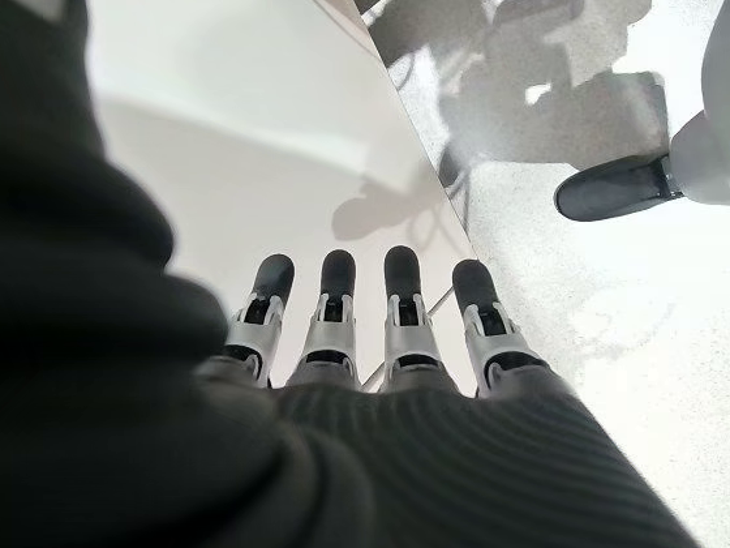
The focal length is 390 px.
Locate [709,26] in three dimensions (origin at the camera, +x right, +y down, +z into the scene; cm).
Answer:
(36.3, -26.0, 41.3)

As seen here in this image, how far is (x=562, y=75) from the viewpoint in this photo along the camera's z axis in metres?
0.475

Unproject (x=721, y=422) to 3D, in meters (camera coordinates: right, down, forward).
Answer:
(0.416, 0.173, 0.470)

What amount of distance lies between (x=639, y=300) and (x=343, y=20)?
471 millimetres

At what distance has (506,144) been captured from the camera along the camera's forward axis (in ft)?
1.683

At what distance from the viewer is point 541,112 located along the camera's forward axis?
49.2 centimetres

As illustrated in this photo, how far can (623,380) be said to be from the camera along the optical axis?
50.4cm

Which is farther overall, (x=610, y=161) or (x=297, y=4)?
(x=610, y=161)

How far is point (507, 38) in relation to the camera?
49.0 centimetres

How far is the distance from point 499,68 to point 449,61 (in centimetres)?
6.7

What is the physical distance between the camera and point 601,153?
47.5 cm

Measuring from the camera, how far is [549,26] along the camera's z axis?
1.543 ft

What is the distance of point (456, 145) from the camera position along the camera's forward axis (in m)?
0.536

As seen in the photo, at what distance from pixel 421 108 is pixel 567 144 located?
192 mm

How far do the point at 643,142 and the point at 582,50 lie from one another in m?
0.129

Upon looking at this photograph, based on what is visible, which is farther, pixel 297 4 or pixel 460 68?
pixel 460 68
